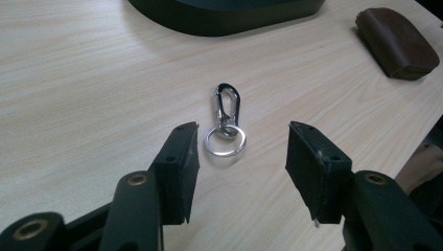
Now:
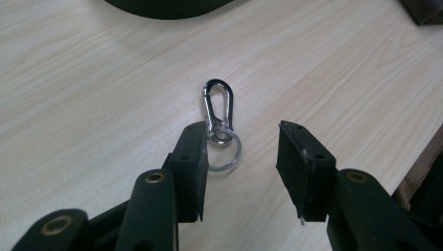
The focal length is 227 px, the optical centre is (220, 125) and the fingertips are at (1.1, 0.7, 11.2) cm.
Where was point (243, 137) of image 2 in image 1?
[247, 135]
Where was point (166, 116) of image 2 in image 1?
[180, 107]
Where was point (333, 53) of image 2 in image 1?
[323, 85]
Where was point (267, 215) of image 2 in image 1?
[265, 206]
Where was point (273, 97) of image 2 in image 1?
[273, 109]
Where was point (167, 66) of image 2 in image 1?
[185, 68]
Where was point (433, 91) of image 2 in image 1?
[403, 127]
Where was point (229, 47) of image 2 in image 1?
[238, 64]
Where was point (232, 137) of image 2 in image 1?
[237, 132]
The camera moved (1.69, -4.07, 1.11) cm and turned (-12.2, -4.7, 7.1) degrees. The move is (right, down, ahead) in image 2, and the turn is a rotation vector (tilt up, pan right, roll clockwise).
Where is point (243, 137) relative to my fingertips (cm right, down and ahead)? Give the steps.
In image 1: (247, 135)
Lens distortion: small
With the camera's turn undone = (247, 135) rotated by (12.2, 4.7, -7.1) degrees = (265, 81)
Disparity in y = 81 - 137 = -56 px
Pixels from centre = 81 - 125 = -44 px
Depth = (focal length * move down - pixels from centre * move ahead) / disparity = (227 * (-4.07) - (-44) * 1.11) / (-56) = (-923.89 - (-48.84)) / (-56) = -875.05 / (-56) = 15.6 cm
Right of the camera = (x - centre x) * depth / focal length = (243 - 220) * 15.6 / 227 = 1.6 cm
Down from the camera = (y - centre y) * depth / focal length = (137 - 125) * 15.6 / 227 = 0.8 cm
Offset = (right, down, depth) - fingertips = (1.6, 0.8, 15.6) - (1.1, 0.7, 11.2) = (0.5, 0.1, 4.4) cm
Between the fingers? no
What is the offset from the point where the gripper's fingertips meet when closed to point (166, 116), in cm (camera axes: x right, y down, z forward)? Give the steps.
In image 1: (180, 107)
Lens distortion: small
With the camera's turn undone = (180, 107) rotated by (12.2, 4.7, -7.1) degrees = (193, 62)
Disparity in y = 62 - 116 = -54 px
Pixels from centre = 62 - 125 = -63 px
Depth = (focal length * move down - pixels from centre * move ahead) / disparity = (227 * (-4.07) - (-63) * 1.11) / (-54) = (-923.89 - (-69.93)) / (-54) = -853.96 / (-54) = 15.8 cm
Right of the camera = (x - centre x) * depth / focal length = (166 - 220) * 15.8 / 227 = -3.8 cm
Down from the camera = (y - centre y) * depth / focal length = (116 - 125) * 15.8 / 227 = -0.6 cm
Offset = (right, down, depth) - fingertips = (-3.8, -0.6, 15.8) - (1.1, 0.7, 11.2) = (-4.9, -1.3, 4.6) cm
Between the fingers? no
